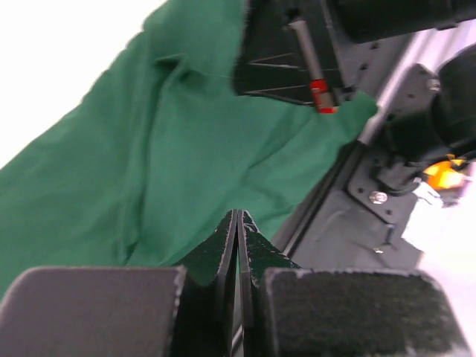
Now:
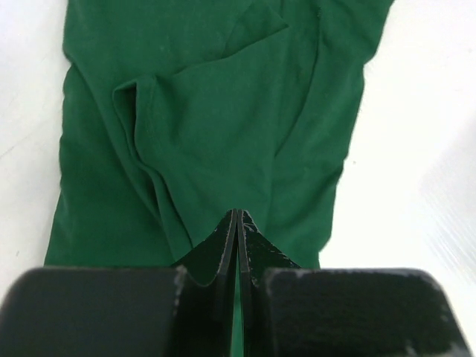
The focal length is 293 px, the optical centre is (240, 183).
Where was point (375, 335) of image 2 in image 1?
on the gripper
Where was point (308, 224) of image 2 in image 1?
out of view
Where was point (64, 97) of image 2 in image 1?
out of view
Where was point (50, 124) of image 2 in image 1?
out of view
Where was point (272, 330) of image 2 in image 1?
on the gripper
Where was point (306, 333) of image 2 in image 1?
on the gripper
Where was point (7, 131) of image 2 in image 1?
out of view
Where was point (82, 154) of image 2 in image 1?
out of view
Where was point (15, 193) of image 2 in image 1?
out of view
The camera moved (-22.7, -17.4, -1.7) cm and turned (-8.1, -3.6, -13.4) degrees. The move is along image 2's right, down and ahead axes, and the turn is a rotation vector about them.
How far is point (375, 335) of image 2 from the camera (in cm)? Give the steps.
Same point in image 1: it moves with the camera, so can't triangulate
Estimated depth ≈ 2.9 cm
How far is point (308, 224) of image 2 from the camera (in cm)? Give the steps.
Same point in image 1: out of view, so can't triangulate
Estimated depth ≈ 24.4 cm
